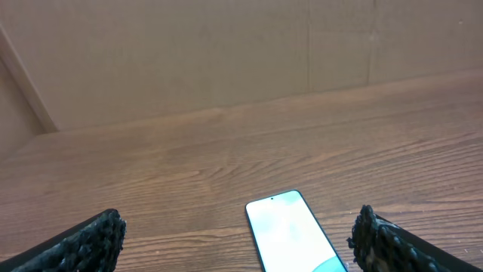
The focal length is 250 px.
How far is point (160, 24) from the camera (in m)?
0.534
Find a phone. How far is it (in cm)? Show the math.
Pixel: (296, 249)
Edge pixels: (257, 249), (322, 229)
Apparent size = sqrt((322 - 257)^2 + (249 - 229)^2) = 68 px
True size ≈ 7.4 cm
Depth = focal length * true size / apparent size = 250 * 7.4 / 68 = 27.2 cm
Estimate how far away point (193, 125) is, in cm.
55.9
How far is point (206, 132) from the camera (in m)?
0.520
